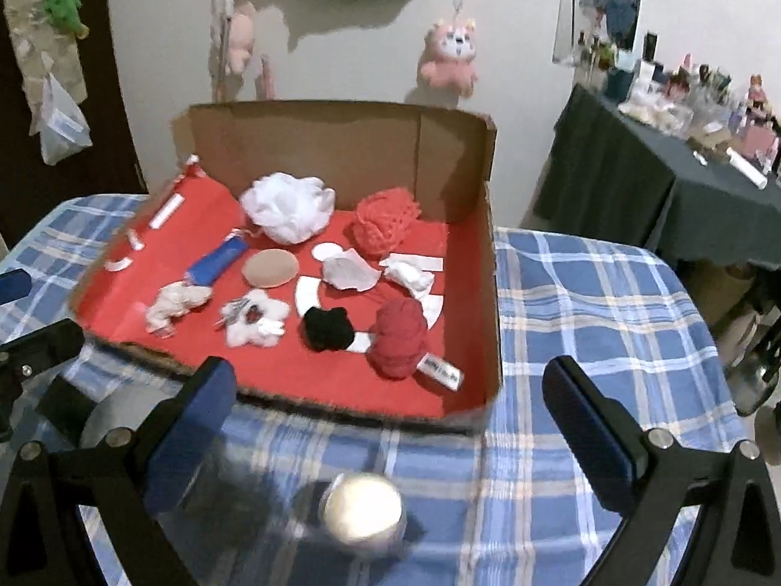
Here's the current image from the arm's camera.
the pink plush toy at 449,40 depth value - 97.4cm.
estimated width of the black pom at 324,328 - 3.9cm.
